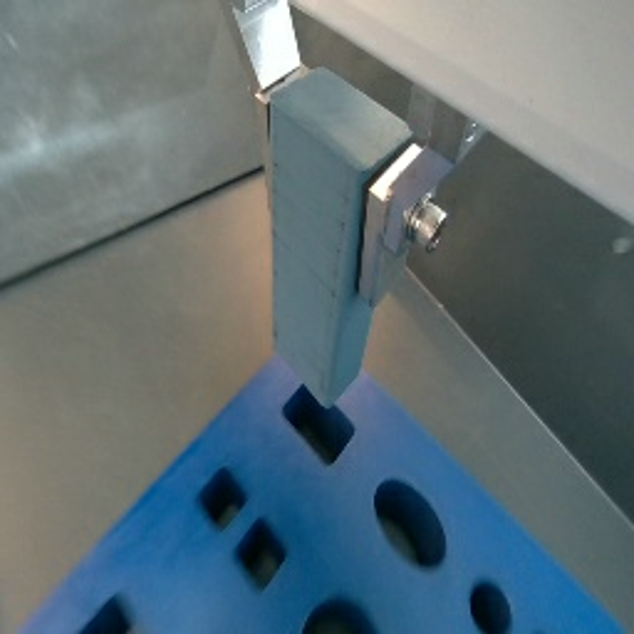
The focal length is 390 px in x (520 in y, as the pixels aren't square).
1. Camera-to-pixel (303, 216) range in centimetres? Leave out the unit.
13.2
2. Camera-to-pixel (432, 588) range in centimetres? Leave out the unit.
20.6
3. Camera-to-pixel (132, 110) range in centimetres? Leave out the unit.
39.2
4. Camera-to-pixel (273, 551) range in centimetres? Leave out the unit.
23.5
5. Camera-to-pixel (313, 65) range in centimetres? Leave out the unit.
43.9
